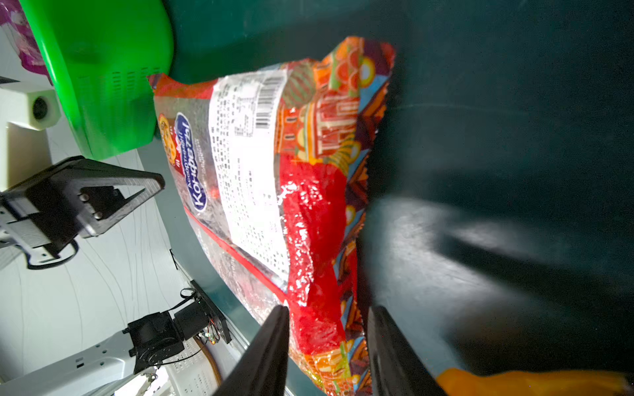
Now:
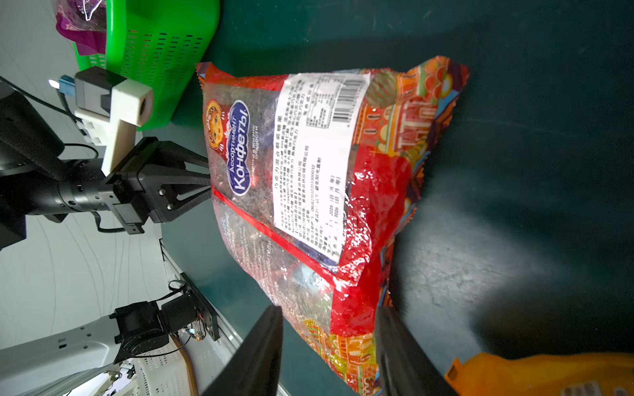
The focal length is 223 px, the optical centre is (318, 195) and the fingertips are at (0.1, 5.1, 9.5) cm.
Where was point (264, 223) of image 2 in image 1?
[223, 239]
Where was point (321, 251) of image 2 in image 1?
[272, 269]
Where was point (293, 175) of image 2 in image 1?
[233, 190]
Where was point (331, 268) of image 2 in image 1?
[283, 286]
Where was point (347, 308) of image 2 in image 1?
[306, 328]
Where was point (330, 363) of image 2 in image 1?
[310, 377]
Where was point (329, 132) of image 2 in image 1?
[253, 141]
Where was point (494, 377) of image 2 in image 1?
[467, 392]
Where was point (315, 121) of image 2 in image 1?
[241, 130]
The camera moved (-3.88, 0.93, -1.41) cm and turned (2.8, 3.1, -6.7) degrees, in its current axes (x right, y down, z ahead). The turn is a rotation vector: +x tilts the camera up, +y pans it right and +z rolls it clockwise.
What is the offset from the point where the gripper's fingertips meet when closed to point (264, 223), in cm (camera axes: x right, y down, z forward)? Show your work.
Match in image 1: (223, 239)
Lens distortion: small
Without the rotation = (223, 239) rotated by (-2.8, -3.1, 6.7) degrees = (202, 239)
Disparity in x = 202 - 264 = -62 px
Pixels from centre = 202 - 318 = -116 px
Depth = (focal length * move right - pixels from centre * move ahead) / disparity = (223 * (-3.88) - (-116) * (-1.41)) / (-62) = (-865.24 - 163.56) / (-62) = -1028.8 / (-62) = 16.6 cm
Right of the camera: about -4.1 cm
Down from the camera: about 1.9 cm
From the fingertips = (right, down, depth) - fingertips = (-4.1, 1.9, 16.6) - (0.1, 5.1, 9.5) = (-4.2, -3.2, 7.1) cm
Between the fingers? no
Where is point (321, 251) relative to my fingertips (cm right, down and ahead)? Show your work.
Match in image 1: (272, 269)
Lens distortion: small
Without the rotation = (272, 269) rotated by (-2.8, -3.1, 6.7) degrees = (249, 276)
Disparity in x = 249 - 321 = -72 px
Pixels from centre = 249 - 318 = -69 px
Depth = (focal length * move right - pixels from centre * move ahead) / disparity = (223 * (-3.88) - (-69) * (-1.41)) / (-72) = (-865.24 - 97.29) / (-72) = -962.53 / (-72) = 13.4 cm
Right of the camera: about 0.1 cm
Down from the camera: about 3.2 cm
From the fingertips = (right, down, depth) - fingertips = (0.1, 3.2, 13.4) - (0.1, 5.1, 9.5) = (0.0, -1.9, 3.9) cm
Between the fingers? no
